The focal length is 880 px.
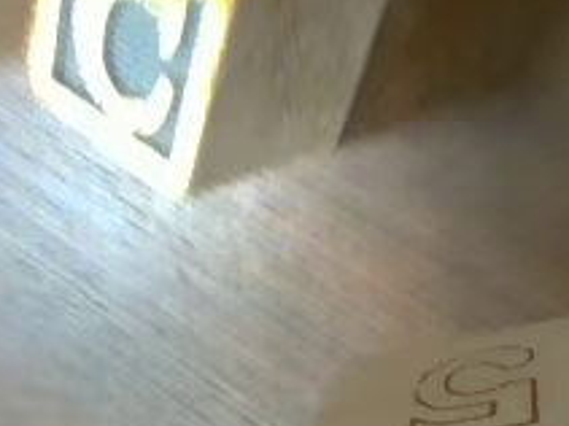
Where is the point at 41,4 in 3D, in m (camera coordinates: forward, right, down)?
(0.110, -0.027, -0.024)

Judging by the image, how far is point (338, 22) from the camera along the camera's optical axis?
108 mm

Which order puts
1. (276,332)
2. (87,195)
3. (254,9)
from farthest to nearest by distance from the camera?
(87,195)
(276,332)
(254,9)

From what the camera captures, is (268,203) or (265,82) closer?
(265,82)

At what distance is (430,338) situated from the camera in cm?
12.6

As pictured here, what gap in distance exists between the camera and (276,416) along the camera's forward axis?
0.151m

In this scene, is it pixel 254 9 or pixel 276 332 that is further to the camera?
pixel 276 332

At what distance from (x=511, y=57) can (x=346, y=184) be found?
3.2 centimetres

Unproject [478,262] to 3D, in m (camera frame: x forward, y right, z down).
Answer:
(0.117, 0.027, 0.007)

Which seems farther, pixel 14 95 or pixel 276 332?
pixel 14 95

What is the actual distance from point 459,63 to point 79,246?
0.088 m

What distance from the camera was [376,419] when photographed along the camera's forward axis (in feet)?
0.261

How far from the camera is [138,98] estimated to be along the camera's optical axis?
4.11 inches

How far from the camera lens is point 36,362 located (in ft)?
0.628

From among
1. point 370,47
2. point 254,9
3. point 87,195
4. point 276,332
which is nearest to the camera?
point 254,9

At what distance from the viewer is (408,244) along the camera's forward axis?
4.87 inches

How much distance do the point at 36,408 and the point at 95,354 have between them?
0.029 metres

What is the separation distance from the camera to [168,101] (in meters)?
0.101

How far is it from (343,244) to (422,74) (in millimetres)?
30

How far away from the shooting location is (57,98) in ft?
0.372

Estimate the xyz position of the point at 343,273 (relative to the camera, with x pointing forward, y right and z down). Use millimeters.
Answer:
(133, 9, 9)

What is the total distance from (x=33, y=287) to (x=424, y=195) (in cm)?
9.5

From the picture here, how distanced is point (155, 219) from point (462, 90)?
6.5 cm
